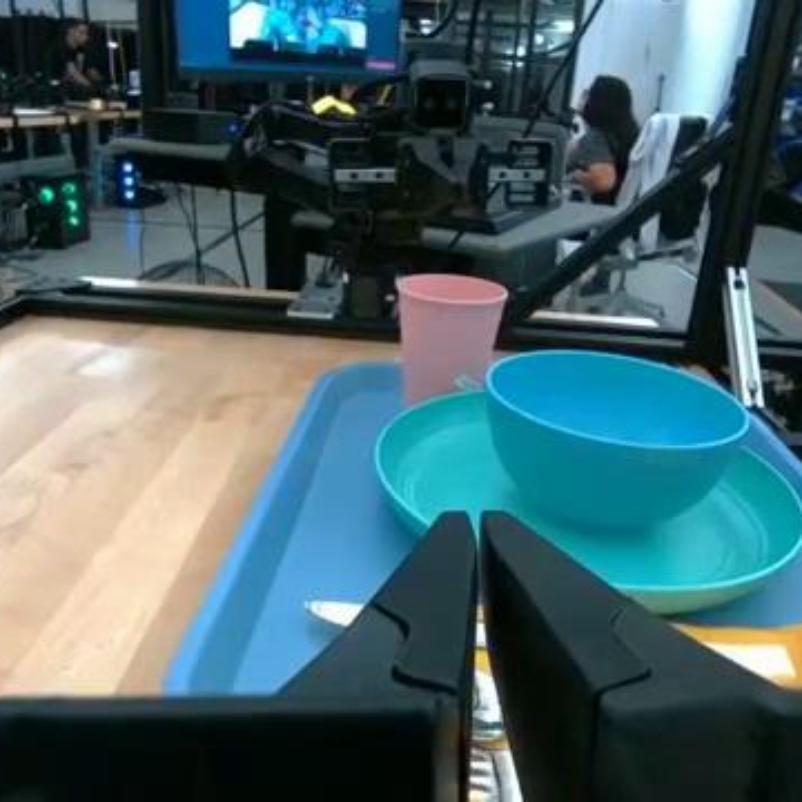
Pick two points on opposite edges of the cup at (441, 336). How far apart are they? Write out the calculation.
True size: about 7.0 cm
Opposite edges: (399, 340), (494, 333)
Apparent size = sqrt((494 - 399)^2 + (340 - 333)^2) = 95 px
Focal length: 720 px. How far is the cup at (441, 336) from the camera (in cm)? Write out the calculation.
Distance = focal length * true size / apparent size = 720 * 7.0 / 95 = 53.1 cm
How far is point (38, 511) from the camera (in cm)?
42.8
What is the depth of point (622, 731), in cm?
5.5
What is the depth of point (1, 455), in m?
0.486
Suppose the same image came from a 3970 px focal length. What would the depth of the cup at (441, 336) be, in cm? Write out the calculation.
Distance = focal length * true size / apparent size = 3970 * 7.0 / 95 = 292.5 cm
